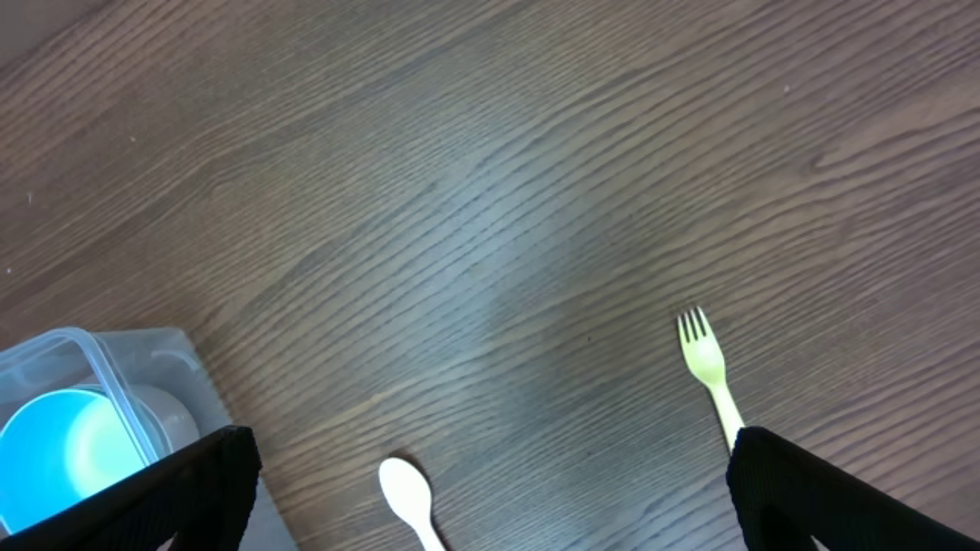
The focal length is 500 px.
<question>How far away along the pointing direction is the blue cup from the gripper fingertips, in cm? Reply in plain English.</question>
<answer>In the gripper's forward direction, the gap from the tips to the blue cup measures 20.6cm.</answer>
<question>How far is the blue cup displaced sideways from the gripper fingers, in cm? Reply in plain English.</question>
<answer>The lateral move that lines the hand up with the blue cup is 31.4cm left.</answer>
